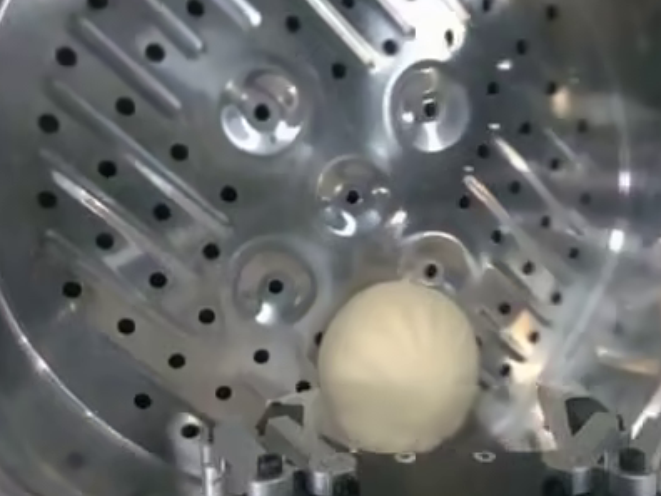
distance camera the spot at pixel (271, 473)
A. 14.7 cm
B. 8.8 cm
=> A
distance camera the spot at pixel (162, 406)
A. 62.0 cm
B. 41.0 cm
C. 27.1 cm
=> C
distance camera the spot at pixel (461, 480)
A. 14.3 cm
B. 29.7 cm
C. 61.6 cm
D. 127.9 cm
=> A
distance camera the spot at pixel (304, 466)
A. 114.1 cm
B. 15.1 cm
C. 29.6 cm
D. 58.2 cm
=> B
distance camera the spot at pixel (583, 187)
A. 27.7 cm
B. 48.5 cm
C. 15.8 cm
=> A
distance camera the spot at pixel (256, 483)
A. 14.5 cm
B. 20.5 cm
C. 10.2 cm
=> A
